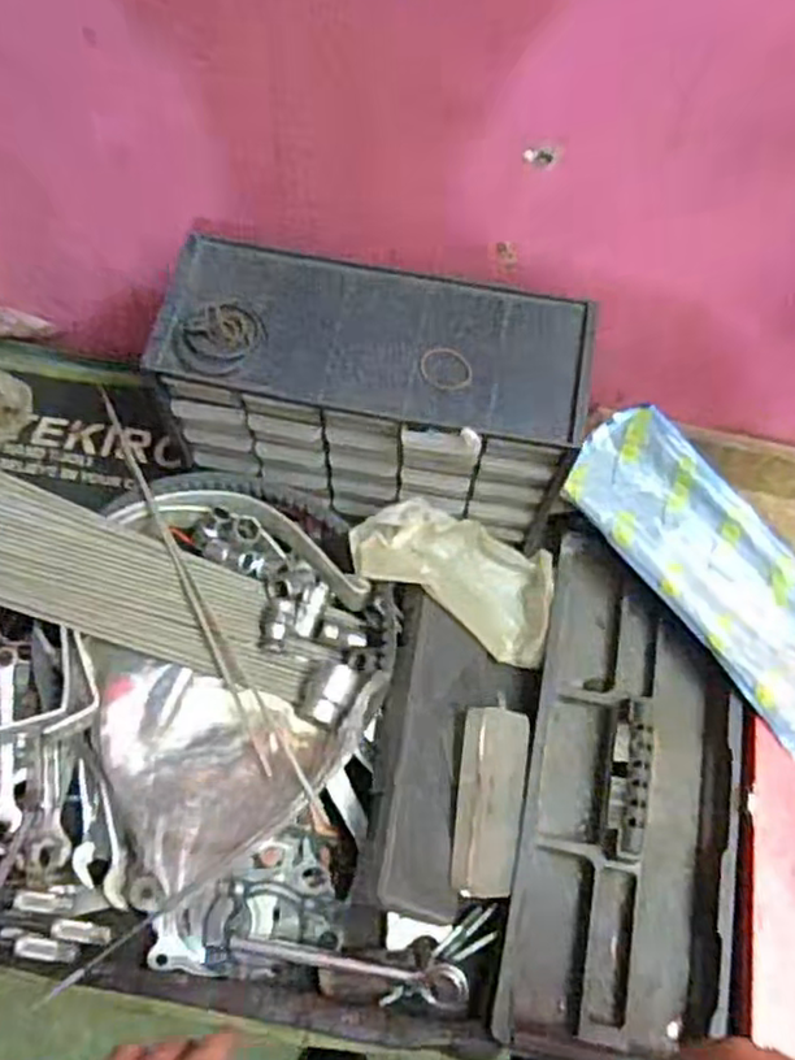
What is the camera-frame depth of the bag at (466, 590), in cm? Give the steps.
Edges: (349, 534), (549, 617)
Real size across the view ≈ 17.5 cm
Apparent size = √((549 − 349)² + (617 − 534)²) = 217 px
Focal length ≈ 830 px
Distance = focal length × real size / apparent size = 830 × 17.5 / 217 = 66.9 cm
